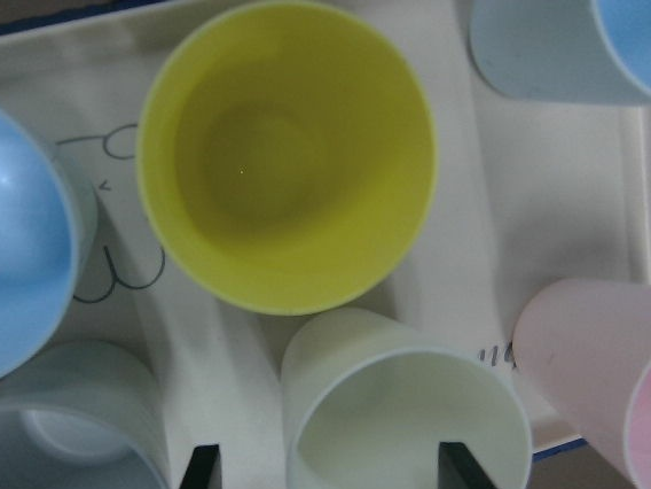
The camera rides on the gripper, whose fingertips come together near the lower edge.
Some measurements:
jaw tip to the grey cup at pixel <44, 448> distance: 12.8 centimeters
